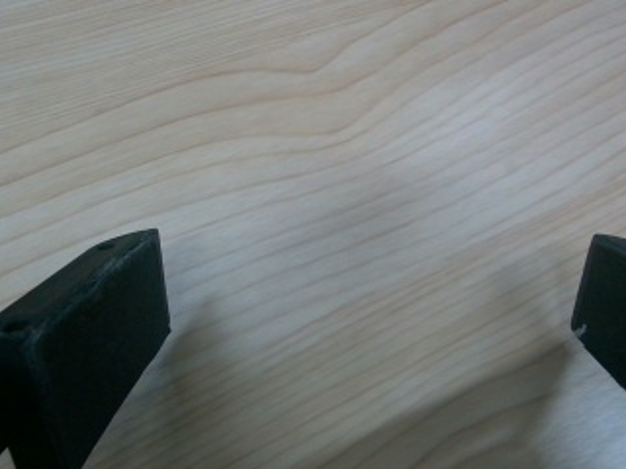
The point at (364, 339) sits 10.2 cm from the camera.
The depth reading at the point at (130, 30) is 14.7 cm.
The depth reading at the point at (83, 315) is 6.4 cm.
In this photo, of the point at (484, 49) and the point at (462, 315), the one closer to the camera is the point at (462, 315).
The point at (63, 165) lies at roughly 12.6 cm from the camera.
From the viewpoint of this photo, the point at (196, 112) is 13.1 cm away.
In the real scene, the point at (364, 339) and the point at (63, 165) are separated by 9.9 cm, point to point.
